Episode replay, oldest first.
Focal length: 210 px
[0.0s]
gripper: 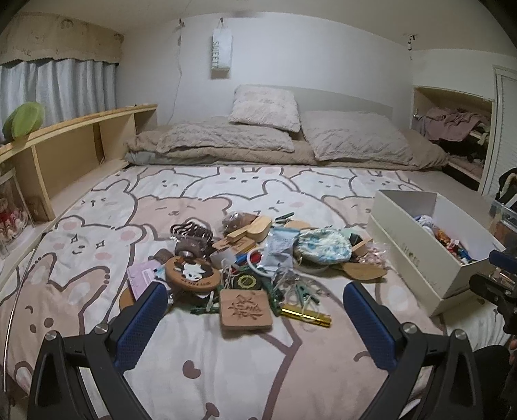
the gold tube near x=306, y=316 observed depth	11.3 inches
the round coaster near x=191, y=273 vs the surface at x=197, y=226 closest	the round coaster near x=191, y=273
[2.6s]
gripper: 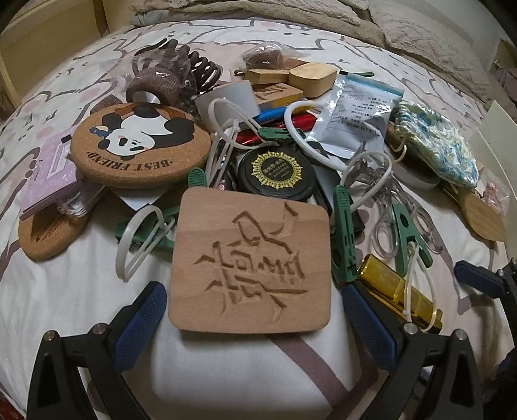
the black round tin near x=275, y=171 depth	5.0 inches
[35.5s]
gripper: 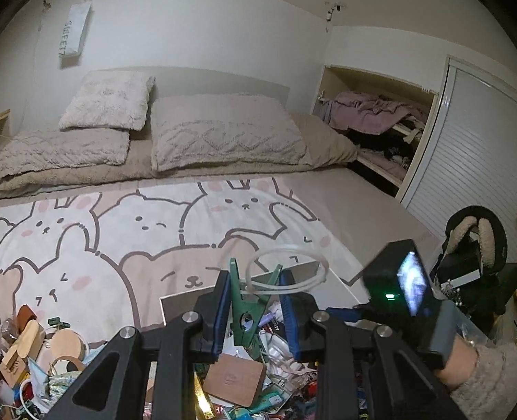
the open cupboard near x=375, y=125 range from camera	37.3 inches
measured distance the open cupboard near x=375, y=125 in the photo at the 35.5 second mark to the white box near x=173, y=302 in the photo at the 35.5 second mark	46.4 inches
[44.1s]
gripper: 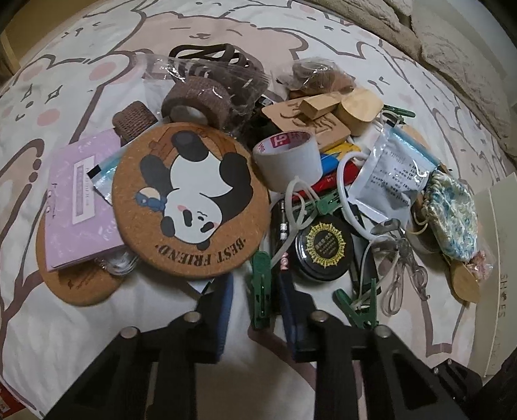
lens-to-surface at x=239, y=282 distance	5.3 inches
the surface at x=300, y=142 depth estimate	5.7 inches
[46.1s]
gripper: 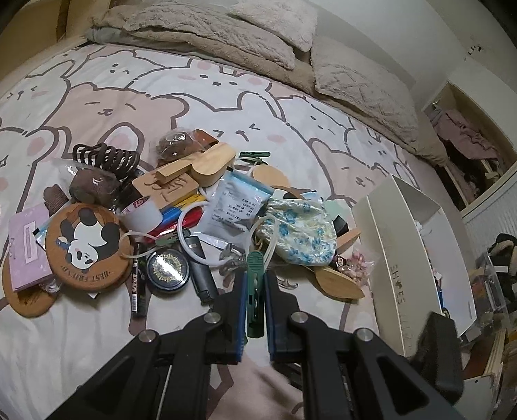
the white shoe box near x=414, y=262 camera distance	9.7 inches
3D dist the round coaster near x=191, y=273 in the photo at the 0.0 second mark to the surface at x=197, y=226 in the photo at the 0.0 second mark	4.3 inches
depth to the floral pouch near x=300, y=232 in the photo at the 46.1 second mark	10.3 inches
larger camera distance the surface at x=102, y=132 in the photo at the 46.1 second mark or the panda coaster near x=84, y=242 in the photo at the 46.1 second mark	the surface at x=102, y=132 in the photo at the 46.1 second mark
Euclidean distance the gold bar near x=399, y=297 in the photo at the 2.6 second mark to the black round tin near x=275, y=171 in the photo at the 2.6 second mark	4.2 inches
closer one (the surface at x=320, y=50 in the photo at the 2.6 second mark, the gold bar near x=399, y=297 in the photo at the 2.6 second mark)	the gold bar near x=399, y=297 in the photo at the 2.6 second mark
